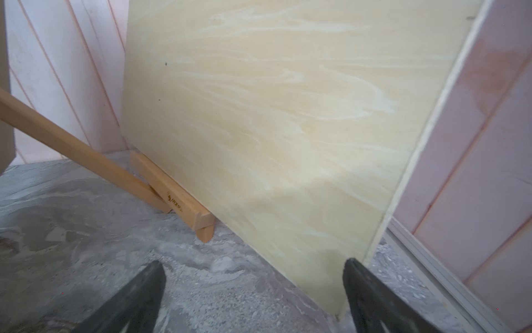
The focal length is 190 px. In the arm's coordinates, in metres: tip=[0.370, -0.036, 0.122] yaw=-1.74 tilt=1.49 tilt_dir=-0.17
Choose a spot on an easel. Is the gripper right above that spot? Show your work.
Easel: at (84, 157)
Spot straight below the gripper: below the picture
Gap right in the picture ≈ -0.185 m
Gap up in the picture ≈ 0.116 m
Picture right, in the arm's axes = (cos(yaw), sin(yaw)) = (cos(-1.74), sin(-1.74)) = (-0.168, -0.986)
Picture up, in the arm's axes = (-sin(yaw), cos(yaw)) = (0.986, -0.168)
Move = gap right · picture right + gap up · picture up = -0.185 · (-0.168, -0.986) + 0.116 · (0.986, -0.168) = (0.145, 0.163) m
New position = tip + move = (0.370, -0.036) + (0.145, 0.163) = (0.515, 0.127) m
Length of the move = √(0.145² + 0.163²) = 0.218 m
Lined up (within 0.02 m)? 0.218 ≥ 0.02, so no
